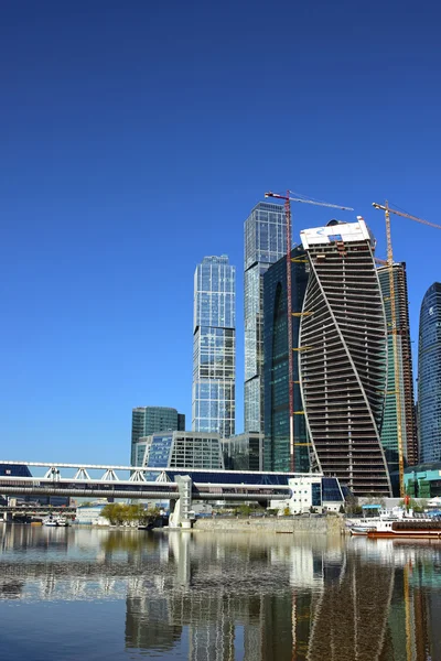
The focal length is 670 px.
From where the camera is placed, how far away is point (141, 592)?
224ft

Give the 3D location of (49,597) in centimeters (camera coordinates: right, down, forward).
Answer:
(-1648, 2570, 6425)

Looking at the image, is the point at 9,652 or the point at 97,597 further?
the point at 97,597

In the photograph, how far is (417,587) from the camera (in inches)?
2734

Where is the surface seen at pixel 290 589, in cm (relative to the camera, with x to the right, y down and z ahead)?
(721, 2675, 6888)

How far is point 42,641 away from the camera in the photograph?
149ft

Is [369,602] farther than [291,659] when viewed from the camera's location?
Yes

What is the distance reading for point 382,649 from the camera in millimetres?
42844

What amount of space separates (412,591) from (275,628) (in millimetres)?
23796

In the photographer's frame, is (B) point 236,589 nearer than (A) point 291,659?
No

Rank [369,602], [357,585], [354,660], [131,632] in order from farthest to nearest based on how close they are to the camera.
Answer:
[357,585] → [369,602] → [131,632] → [354,660]

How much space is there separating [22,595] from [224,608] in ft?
69.2

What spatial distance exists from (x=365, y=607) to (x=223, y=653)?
776 inches

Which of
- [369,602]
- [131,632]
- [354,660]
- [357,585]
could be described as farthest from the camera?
[357,585]

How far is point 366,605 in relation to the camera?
58.8 metres

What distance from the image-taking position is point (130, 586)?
72812mm

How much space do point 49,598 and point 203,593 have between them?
15071mm

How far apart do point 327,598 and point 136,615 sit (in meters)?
18.8

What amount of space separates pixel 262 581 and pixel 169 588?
12768 millimetres

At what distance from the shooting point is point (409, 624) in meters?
50.3

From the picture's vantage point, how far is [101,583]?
250ft

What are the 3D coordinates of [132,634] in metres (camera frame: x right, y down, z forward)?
(-6.29, 21.80, 47.97)

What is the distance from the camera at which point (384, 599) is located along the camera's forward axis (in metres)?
61.8
